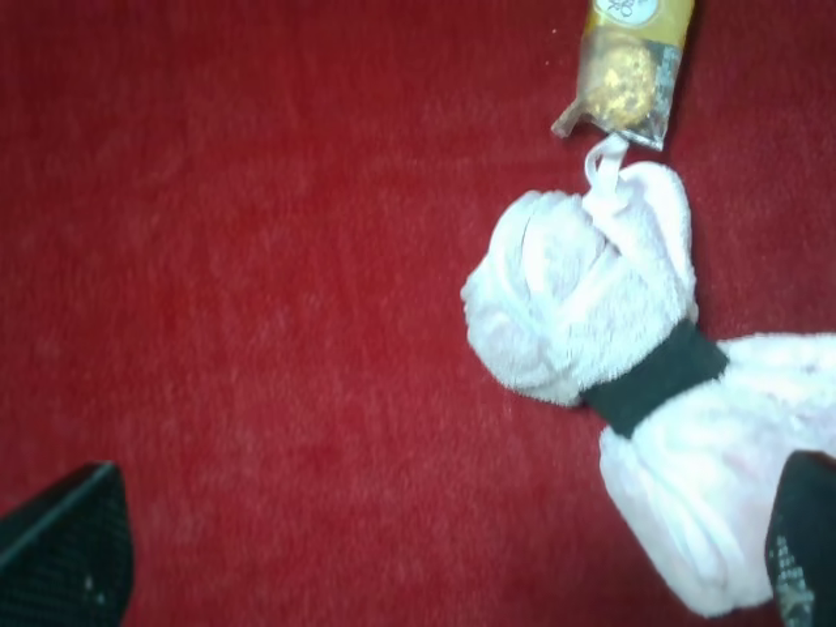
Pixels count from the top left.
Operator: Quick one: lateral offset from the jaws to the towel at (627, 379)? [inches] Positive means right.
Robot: +3.0
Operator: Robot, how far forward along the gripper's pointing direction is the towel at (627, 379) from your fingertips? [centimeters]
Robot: 17.1
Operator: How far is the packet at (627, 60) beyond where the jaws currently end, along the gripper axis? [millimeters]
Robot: 271
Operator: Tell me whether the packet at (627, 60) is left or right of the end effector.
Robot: right
